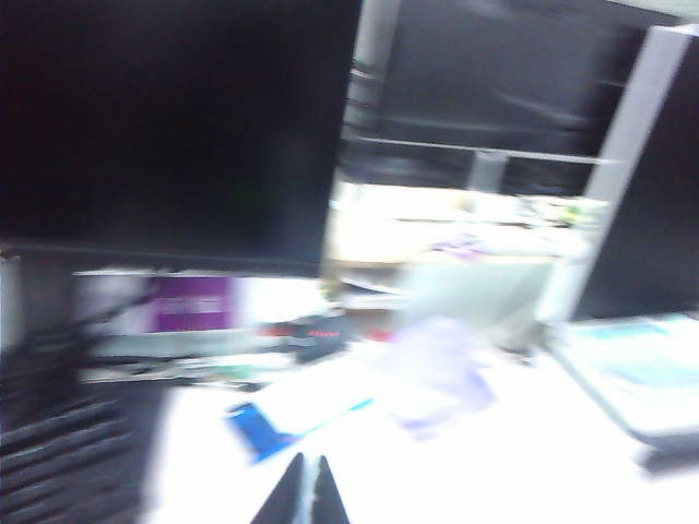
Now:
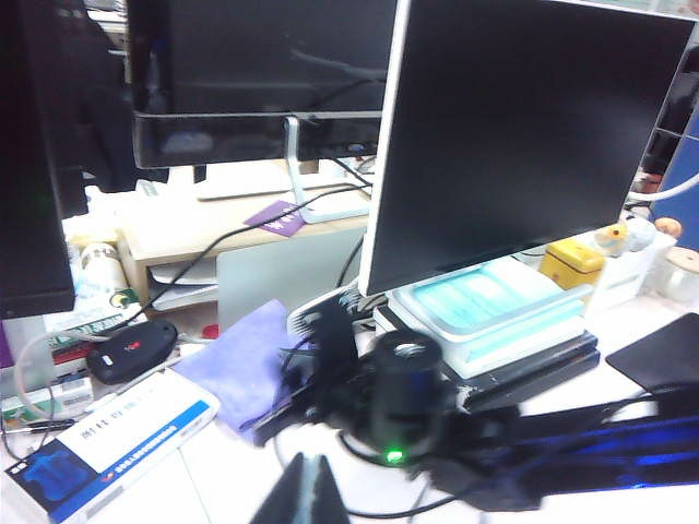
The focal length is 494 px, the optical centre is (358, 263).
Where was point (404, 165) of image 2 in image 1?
[626, 202]
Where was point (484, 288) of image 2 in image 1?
[672, 348]
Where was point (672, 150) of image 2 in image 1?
out of view
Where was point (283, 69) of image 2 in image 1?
[489, 107]
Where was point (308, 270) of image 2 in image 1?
[485, 296]
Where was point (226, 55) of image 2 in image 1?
[443, 91]
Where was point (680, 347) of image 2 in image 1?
out of view
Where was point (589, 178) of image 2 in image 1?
out of view
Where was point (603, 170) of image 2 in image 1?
out of view
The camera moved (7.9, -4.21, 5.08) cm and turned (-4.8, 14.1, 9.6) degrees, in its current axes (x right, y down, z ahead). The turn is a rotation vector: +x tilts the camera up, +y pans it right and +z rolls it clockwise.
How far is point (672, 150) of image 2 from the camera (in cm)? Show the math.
Match in image 1: out of view, so can't triangulate
Depth by eye ~ 314.2 cm
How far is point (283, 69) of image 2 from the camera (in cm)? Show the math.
Match in image 1: (489, 107)
Lens distortion: small
With the camera's turn undone = (489, 107) rotated by (4.8, -14.1, -9.6) degrees = (336, 55)
Parallax in x = 336 - 283 = 53 px
Pixels from centre = 336 - 358 = -22 px
Depth = (focal length * move right - pixels from centre * move ahead) / parallax = (494 * 7.9 - (-22) * 5.08) / 53 = (3902.6 - (-111.76)) / 53 = 4014.36 / 53 = 75.7 cm
